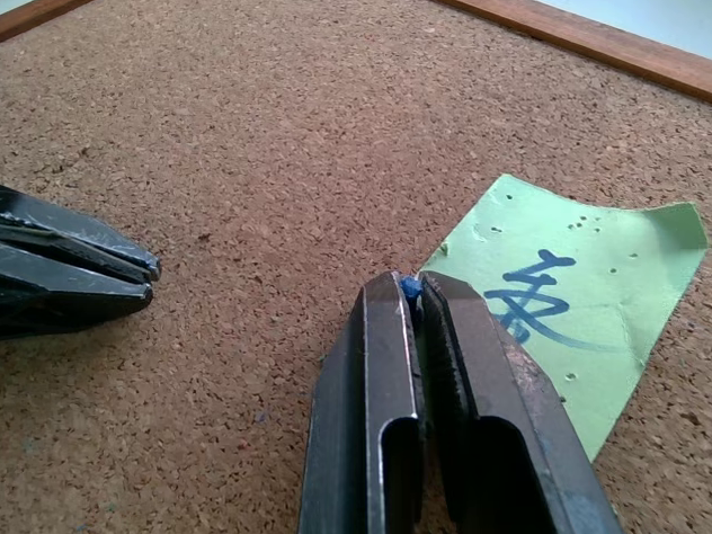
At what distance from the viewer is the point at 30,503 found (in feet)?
0.284

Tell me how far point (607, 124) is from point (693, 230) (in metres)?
0.043

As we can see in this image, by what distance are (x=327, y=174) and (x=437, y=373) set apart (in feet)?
0.250

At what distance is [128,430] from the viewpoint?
0.093 m

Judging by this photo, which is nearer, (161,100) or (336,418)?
(336,418)

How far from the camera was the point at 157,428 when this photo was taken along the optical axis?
0.306 feet

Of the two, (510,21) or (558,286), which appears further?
(510,21)

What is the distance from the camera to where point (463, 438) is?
0.062 m

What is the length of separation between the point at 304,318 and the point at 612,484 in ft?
0.232

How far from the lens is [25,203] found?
100 mm

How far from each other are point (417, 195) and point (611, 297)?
0.055m

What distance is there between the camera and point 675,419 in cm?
8.7

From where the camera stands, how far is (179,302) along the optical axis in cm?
11.0

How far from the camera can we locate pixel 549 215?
0.384 feet

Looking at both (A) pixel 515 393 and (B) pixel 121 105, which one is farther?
(B) pixel 121 105

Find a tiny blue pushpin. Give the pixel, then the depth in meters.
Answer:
(412, 288), 0.096 meters

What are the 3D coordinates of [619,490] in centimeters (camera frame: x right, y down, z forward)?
(4.9, 4.2, 8.1)

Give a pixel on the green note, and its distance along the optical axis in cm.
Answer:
[559,308], 10.2 cm

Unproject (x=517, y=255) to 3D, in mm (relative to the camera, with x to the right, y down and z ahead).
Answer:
(40, -3, 111)
